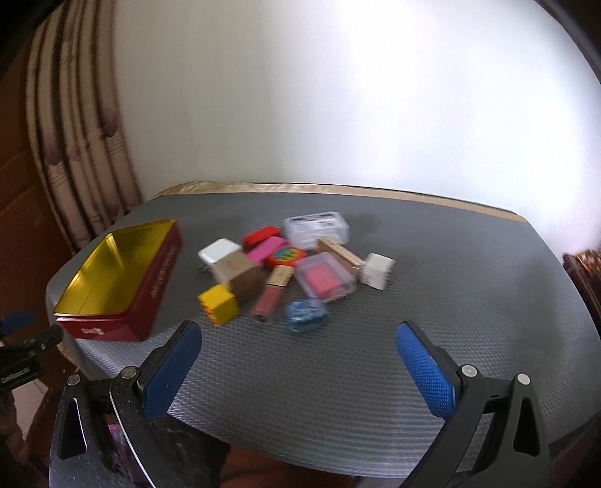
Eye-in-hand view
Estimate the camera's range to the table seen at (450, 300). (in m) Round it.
Looks like 0.23 meters.
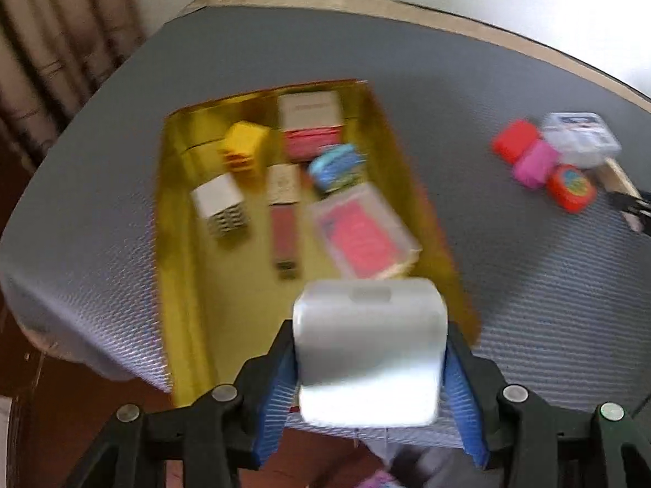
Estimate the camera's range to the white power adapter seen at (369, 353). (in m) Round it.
Looks like 0.10 meters.
